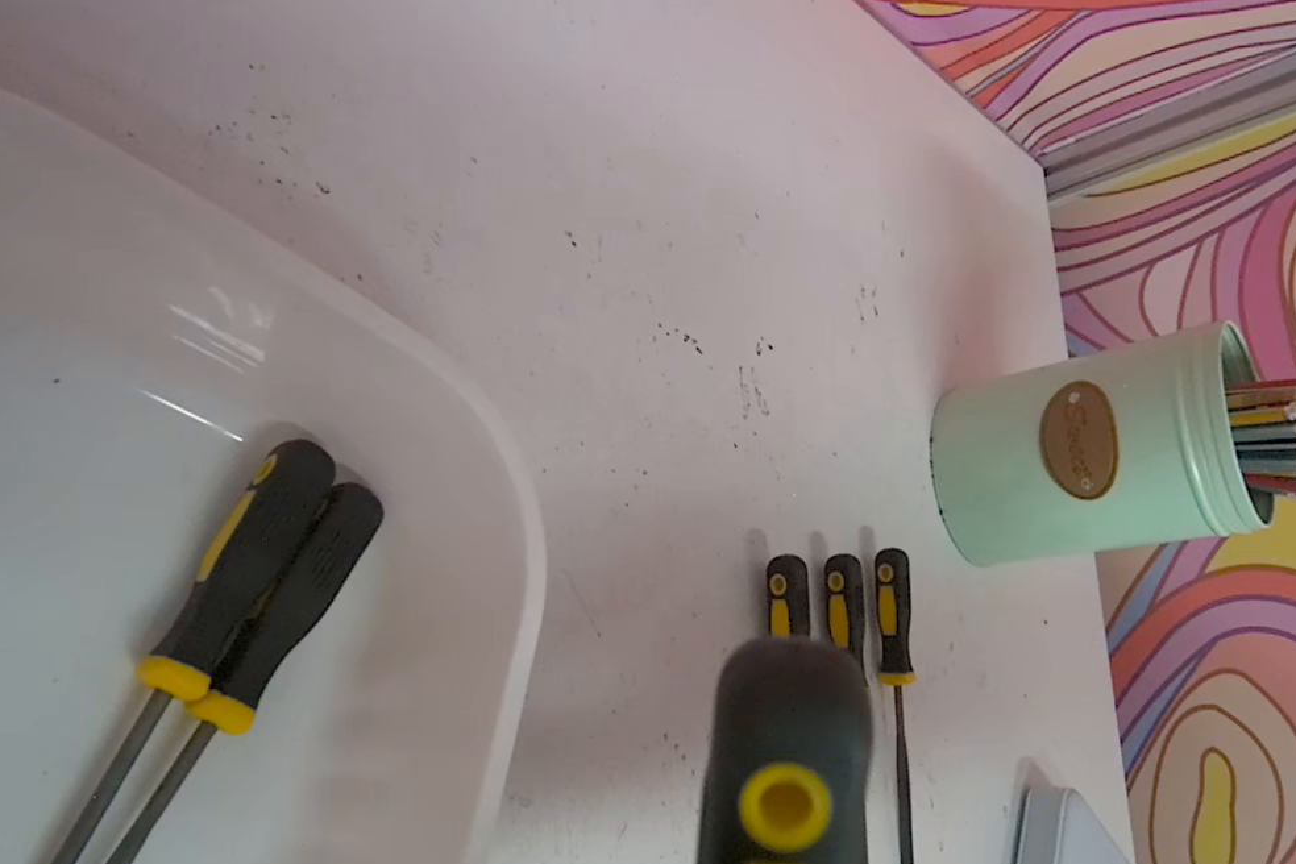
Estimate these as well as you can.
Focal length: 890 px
Before I go further, how long is the pencil cup at (1084, 459)?
~15.3 centimeters
